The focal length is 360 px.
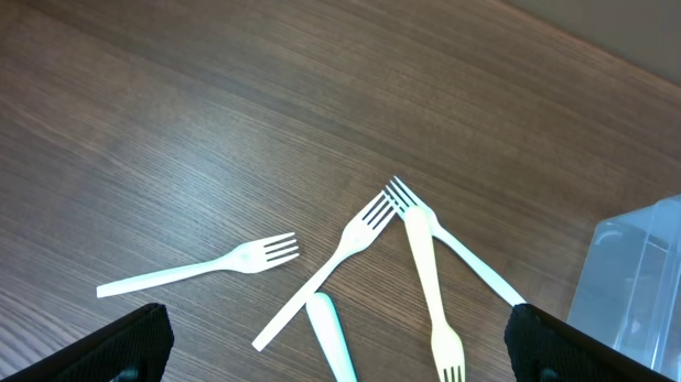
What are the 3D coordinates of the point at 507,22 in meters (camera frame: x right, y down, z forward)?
(0.195, -0.197, 0.415)

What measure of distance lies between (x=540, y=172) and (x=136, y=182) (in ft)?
1.281

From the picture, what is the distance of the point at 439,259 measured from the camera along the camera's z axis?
32.6 centimetres

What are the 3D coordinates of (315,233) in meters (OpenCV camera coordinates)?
(-0.022, 0.039, 0.323)

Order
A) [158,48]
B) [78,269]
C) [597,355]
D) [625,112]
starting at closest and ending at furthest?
1. [597,355]
2. [78,269]
3. [158,48]
4. [625,112]

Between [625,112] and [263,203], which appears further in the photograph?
[625,112]

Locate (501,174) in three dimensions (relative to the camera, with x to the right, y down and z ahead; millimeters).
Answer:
(162, -17, 357)

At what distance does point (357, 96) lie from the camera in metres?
0.369

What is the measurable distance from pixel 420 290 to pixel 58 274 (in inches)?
12.03

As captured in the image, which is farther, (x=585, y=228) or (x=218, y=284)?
(x=585, y=228)

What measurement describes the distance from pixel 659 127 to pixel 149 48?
554 mm

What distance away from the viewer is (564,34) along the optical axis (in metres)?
0.416

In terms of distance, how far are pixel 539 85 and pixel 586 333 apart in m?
0.256

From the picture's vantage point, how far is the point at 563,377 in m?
0.073

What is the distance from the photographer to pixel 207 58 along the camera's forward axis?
0.365m

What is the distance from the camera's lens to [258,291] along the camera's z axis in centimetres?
30.4

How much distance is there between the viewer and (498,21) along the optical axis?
414 mm

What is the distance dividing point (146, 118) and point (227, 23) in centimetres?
13.3

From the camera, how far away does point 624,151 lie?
37.8 centimetres

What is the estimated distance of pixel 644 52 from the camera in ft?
1.314

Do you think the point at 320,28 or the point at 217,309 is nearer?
the point at 217,309

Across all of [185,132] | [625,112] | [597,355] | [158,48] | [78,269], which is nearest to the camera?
[597,355]

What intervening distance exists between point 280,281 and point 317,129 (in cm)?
14.9
